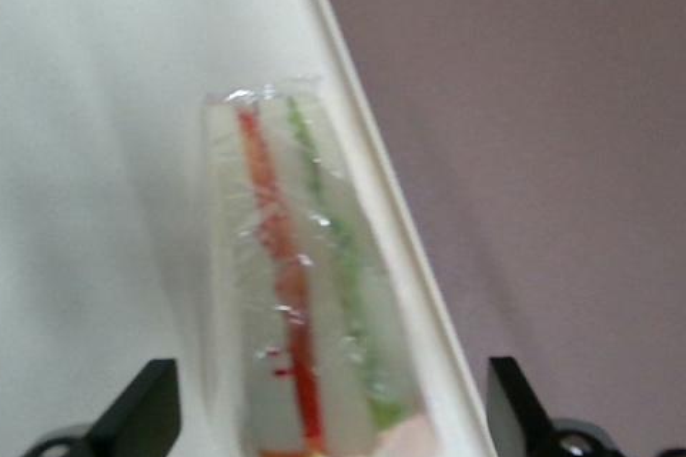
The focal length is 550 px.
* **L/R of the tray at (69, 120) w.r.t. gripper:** left
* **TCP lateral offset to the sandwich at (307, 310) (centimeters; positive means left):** 1.3
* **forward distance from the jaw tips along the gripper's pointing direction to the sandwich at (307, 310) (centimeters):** 3.5
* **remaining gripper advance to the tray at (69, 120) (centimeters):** 8.4
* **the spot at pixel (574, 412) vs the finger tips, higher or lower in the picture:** lower
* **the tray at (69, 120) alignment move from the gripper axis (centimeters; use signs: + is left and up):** (11.9, 6.7)
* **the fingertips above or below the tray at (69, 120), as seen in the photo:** below
